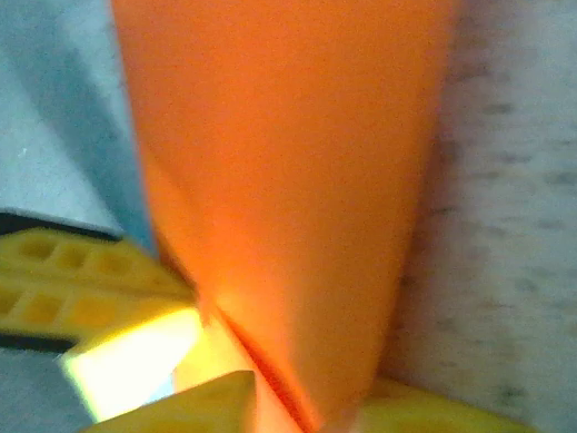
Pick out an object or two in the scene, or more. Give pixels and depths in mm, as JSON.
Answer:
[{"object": "paper", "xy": [281, 159], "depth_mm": 91}]

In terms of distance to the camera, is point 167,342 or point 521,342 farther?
point 167,342

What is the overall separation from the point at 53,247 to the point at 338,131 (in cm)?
10.2

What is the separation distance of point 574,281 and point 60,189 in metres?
0.251

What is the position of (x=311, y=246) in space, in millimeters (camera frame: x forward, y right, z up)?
(91, 5, -6)

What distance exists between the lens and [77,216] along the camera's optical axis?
0.233 m

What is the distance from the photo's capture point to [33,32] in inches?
7.79

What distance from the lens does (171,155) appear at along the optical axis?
0.419 ft

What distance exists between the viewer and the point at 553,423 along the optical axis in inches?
2.40

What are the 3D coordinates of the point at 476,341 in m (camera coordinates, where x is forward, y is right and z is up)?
(0.067, 0.030, -0.020)

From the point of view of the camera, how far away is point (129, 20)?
0.123 metres

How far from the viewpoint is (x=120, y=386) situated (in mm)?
117

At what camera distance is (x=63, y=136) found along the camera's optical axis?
207mm

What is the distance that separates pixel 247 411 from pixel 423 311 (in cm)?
4.0

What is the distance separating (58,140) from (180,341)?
14.2 centimetres

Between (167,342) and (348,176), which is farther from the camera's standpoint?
(167,342)

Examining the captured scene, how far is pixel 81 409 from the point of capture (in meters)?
0.114

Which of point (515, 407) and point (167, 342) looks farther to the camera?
point (167, 342)
